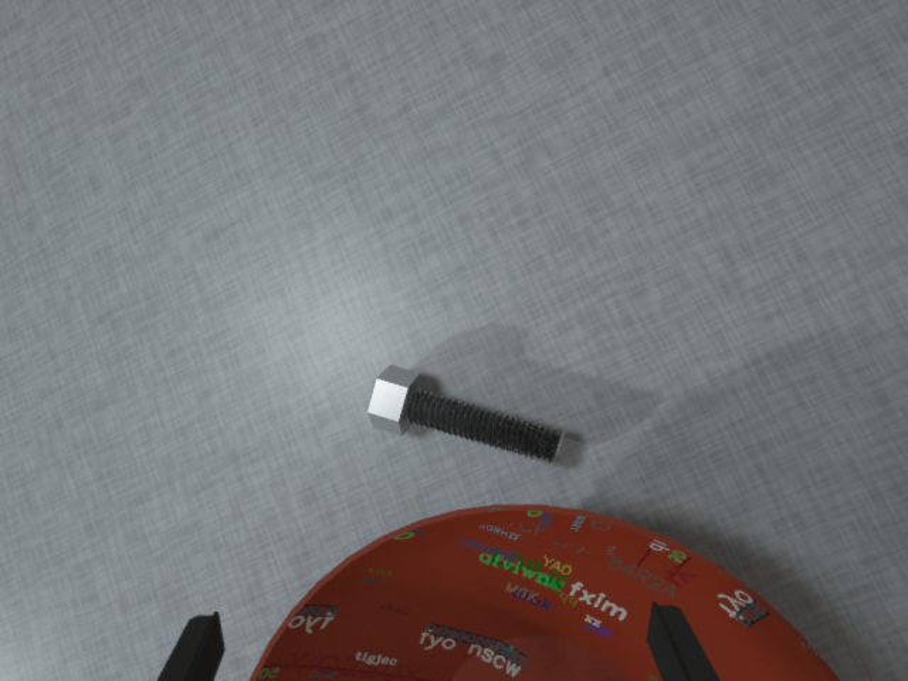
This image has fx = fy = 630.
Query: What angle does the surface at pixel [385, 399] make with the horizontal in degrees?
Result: 0
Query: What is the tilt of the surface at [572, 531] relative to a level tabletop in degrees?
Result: 50
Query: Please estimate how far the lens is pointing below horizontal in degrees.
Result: 77
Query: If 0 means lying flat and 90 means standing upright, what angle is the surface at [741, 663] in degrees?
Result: 44
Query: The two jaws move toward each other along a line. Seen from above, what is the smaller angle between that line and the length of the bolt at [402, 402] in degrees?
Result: 17
